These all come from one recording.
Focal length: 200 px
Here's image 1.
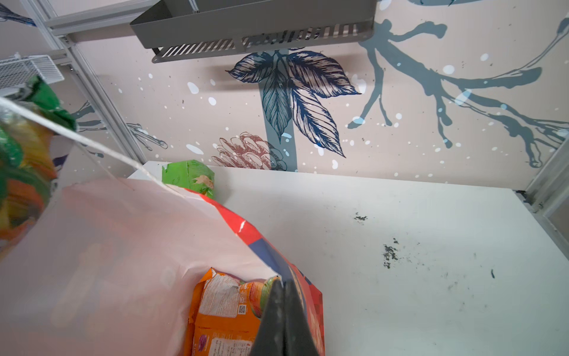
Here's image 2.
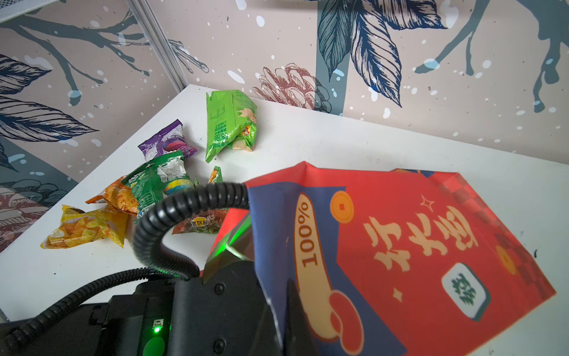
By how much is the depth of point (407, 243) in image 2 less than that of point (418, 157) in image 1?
36.1 centimeters
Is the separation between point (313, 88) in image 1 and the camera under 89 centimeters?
Yes
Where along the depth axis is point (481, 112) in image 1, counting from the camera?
41.3 centimeters
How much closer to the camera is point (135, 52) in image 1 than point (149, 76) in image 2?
15.4 centimeters
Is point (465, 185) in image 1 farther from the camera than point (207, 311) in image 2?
Yes
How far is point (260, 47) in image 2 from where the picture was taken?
55.7 centimeters
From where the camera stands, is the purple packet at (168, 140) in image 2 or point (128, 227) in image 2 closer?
Point (128, 227) in image 2
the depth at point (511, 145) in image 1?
42.9 centimeters
